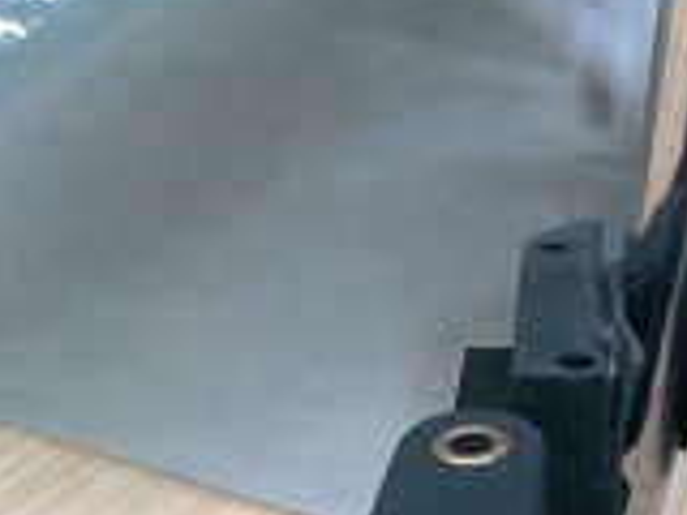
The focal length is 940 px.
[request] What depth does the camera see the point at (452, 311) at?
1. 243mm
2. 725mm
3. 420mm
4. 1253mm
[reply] 1. 243mm
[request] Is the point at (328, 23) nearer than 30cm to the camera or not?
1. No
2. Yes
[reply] 1. No
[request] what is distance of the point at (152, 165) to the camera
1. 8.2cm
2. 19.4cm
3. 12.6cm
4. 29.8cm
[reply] 4. 29.8cm
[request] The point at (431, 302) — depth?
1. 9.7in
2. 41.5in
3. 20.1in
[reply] 1. 9.7in
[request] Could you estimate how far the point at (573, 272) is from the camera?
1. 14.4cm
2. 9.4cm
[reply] 2. 9.4cm
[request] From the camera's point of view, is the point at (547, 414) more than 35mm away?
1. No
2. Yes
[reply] 2. Yes
